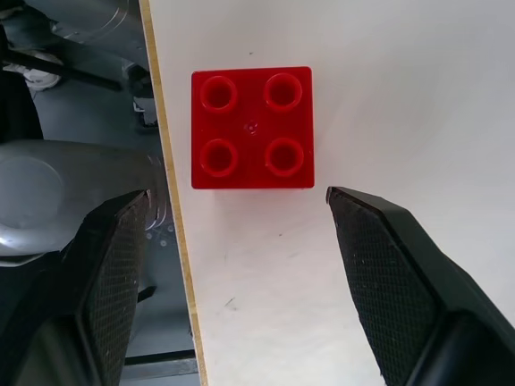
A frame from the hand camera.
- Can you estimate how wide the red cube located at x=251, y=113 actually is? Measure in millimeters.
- 34 millimeters, roughly.
